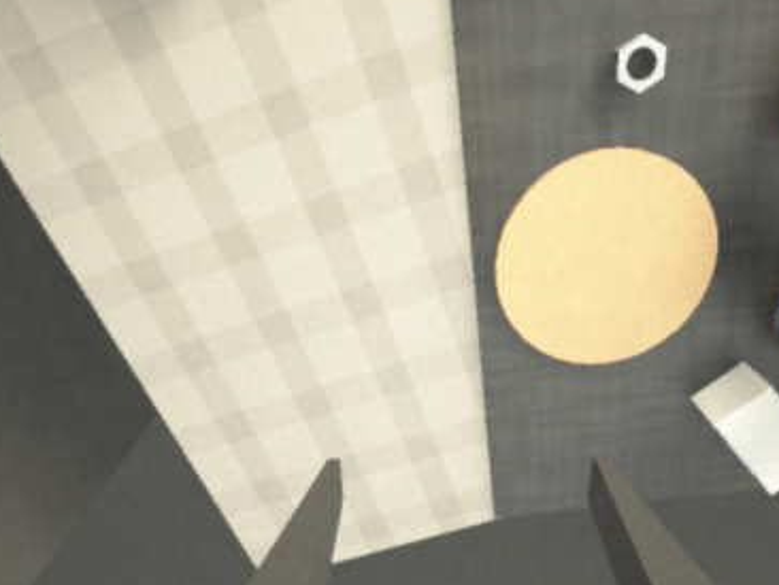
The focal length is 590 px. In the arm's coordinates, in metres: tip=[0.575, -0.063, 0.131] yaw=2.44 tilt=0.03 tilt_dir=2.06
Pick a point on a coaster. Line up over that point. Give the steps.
Coaster: at (605, 256)
Going straight down, the gripper lands at: (446, 338)
Offset right in the image ≈ 0.064 m
Offset up in the image ≈ 0.038 m
Image right, in the arm's axes = (cos(yaw), sin(yaw)) = (cos(2.44), sin(2.44)) = (-0.764, 0.645)
Image up, in the arm's axes = (-sin(yaw), cos(yaw)) = (-0.645, -0.764)
Move = offset right · image right + offset up · image up = 0.064 · (-0.764, 0.645) + 0.038 · (-0.645, -0.764) = (-0.073, 0.012) m
New position = tip + move = (0.575, -0.063) + (-0.073, 0.012) = (0.502, -0.051) m
Length of the move = √((-0.073)² + 0.012²) = 0.074 m
Already lined up (within 0.02 m)? 0.074 ≥ 0.02, so no
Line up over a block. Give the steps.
Block: at (758, 428)
Going straight down, the gripper lands at: (446, 338)
Offset right in the image ≈ 0.133 m
Offset up in the image ≈ -0.033 m
Image right, in the arm's axes = (cos(yaw), sin(yaw)) = (cos(2.44), sin(2.44)) = (-0.764, 0.645)
Image up, in the arm's axes = (-sin(yaw), cos(yaw)) = (-0.645, -0.764)
Move = offset right · image right + offset up · image up = 0.133 · (-0.764, 0.645) + (-0.033) · (-0.645, -0.764) = (-0.080, 0.111) m
New position = tip + move = (0.575, -0.063) + (-0.080, 0.111) = (0.495, 0.048) m
Length of the move = √((-0.080)² + 0.111²) = 0.137 m
Already lined up (within 0.02 m)? 0.137 ≥ 0.02, so no
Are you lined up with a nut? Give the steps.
Nut: at (652, 71)
Going straight down, the gripper lands at: (446, 338)
Offset right in the image ≈ 0.071 m
Offset up in the image ≈ 0.106 m
Image right, in the arm's axes = (cos(yaw), sin(yaw)) = (cos(2.44), sin(2.44)) = (-0.764, 0.645)
Image up, in the arm's axes = (-sin(yaw), cos(yaw)) = (-0.645, -0.764)
Move = offset right · image right + offset up · image up = 0.071 · (-0.764, 0.645) + 0.106 · (-0.645, -0.764) = (-0.123, -0.035) m
New position = tip + move = (0.575, -0.063) + (-0.123, -0.035) = (0.452, -0.098) m
Length of the move = √((-0.123)² + (-0.035)²) = 0.128 m
Lined up (within 0.02 m)? 0.128 ≥ 0.02, so no
